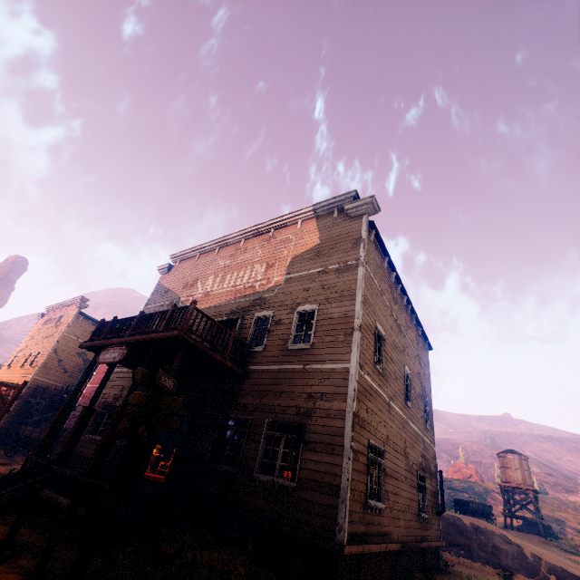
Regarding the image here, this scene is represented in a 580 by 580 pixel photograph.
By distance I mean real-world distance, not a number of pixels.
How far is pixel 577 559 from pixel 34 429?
37770 millimetres

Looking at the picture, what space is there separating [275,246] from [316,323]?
217 inches

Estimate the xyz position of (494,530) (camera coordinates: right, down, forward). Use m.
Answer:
(12.87, 15.15, 18.27)

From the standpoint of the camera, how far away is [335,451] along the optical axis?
24.1ft

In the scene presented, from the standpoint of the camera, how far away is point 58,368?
2544 centimetres

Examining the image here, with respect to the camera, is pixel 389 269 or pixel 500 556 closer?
pixel 389 269

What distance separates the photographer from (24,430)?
1748 centimetres

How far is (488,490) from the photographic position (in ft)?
130

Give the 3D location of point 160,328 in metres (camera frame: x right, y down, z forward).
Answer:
(-4.04, 1.20, 9.06)

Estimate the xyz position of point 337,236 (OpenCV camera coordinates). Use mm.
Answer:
(1987, -2252, 12109)

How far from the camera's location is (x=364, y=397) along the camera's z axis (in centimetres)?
861

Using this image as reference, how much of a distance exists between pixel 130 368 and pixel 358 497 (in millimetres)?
10441

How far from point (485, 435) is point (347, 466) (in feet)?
313

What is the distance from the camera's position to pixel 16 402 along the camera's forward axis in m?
22.9

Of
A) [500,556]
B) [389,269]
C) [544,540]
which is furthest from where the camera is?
[544,540]

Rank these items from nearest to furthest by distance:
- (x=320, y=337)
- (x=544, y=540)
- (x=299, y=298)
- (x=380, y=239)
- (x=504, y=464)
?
(x=320, y=337) < (x=299, y=298) < (x=380, y=239) < (x=544, y=540) < (x=504, y=464)

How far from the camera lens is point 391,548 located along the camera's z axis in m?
8.26

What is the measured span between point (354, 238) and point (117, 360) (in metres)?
9.35

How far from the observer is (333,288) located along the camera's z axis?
1053 centimetres

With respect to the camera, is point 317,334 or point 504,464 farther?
point 504,464

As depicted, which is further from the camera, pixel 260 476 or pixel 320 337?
pixel 320 337

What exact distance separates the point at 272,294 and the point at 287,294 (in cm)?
81

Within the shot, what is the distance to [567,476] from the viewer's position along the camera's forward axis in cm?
6322
